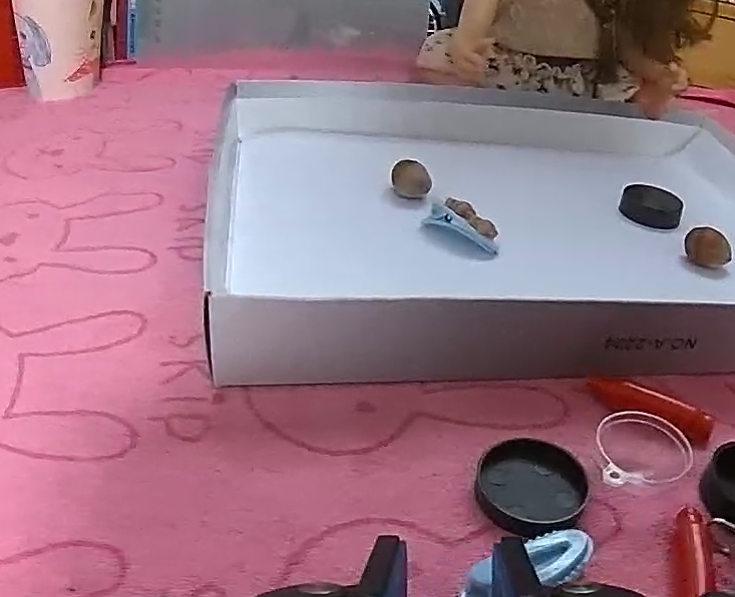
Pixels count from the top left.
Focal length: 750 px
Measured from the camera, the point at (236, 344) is 23.0 centimetres away.
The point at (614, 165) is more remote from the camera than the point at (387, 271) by 12.6 centimetres.
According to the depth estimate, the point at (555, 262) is 32.5 centimetres from the camera.
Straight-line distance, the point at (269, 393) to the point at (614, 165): 28.6 centimetres.
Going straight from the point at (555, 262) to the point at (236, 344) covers 15.8 centimetres.
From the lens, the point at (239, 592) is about 17.7 centimetres away.
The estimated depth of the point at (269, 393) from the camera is 24.2 centimetres.
